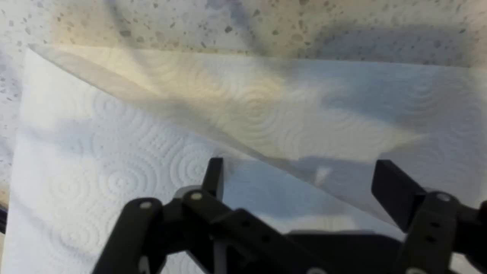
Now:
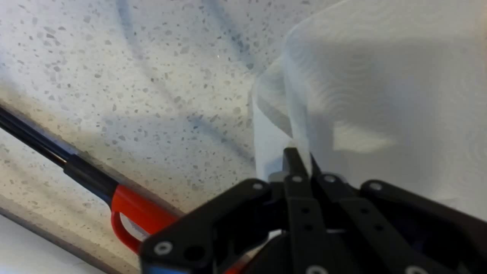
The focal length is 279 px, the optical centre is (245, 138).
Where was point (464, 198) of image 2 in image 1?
out of view
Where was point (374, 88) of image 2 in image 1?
hidden
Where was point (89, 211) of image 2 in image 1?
out of view
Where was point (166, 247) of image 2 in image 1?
on the gripper
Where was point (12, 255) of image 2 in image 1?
out of view
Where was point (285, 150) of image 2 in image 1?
moved
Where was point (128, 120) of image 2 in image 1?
hidden
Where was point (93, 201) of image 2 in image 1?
out of view
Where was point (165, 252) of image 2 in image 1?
on the gripper
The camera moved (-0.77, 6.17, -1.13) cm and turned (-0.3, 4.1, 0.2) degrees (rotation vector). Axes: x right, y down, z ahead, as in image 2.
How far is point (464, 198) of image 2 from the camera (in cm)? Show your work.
Same point in image 1: out of view, so can't triangulate
Depth ≈ 22.1 cm
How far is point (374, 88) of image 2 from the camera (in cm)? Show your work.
Same point in image 1: hidden, so can't triangulate
Depth ≈ 19.5 cm
